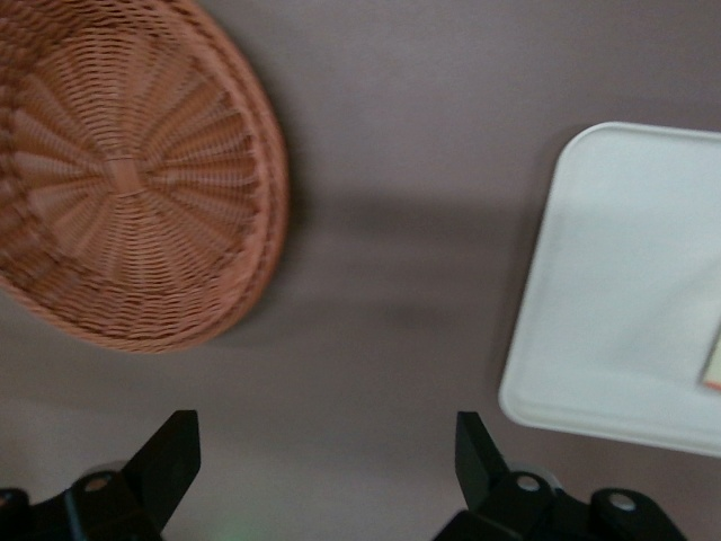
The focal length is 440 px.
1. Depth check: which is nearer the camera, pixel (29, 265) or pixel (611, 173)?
pixel (611, 173)
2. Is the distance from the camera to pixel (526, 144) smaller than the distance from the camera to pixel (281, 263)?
Yes.
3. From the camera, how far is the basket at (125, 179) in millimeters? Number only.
369
